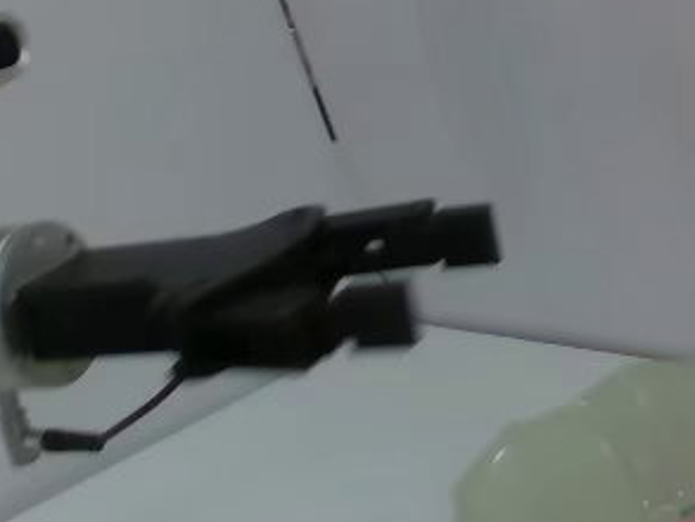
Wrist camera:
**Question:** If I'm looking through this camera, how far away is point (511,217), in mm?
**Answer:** 891

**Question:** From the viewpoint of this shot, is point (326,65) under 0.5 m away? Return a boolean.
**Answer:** false

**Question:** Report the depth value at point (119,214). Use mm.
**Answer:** 974

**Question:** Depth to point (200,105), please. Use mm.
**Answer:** 994

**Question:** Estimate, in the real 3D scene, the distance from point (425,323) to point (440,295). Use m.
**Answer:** 0.042

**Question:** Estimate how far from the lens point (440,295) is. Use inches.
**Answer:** 39.6

